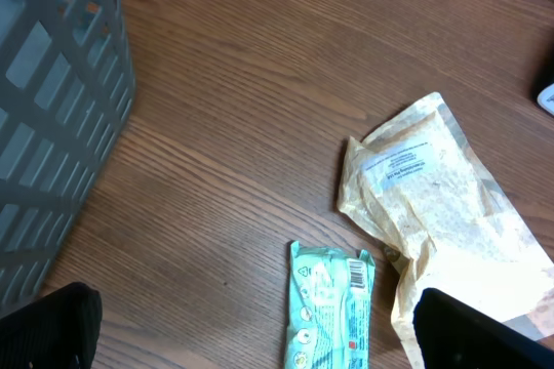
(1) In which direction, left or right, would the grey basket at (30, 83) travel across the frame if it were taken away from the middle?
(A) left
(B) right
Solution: A
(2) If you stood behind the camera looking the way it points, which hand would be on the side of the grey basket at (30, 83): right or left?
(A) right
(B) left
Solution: B
